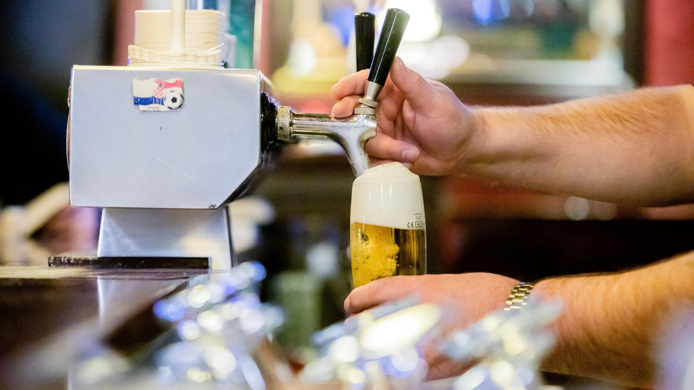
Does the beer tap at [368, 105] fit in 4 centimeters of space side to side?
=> nope
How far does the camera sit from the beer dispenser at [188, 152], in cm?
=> Depth: 63.4 centimeters.
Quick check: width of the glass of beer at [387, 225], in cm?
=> 6.3 centimeters wide.
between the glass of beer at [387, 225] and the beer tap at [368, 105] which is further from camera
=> The beer tap lies farther out.
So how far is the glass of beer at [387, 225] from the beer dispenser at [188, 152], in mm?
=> About 206 millimeters.
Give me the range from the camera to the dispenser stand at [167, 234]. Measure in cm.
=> Maybe 68.7 centimeters.
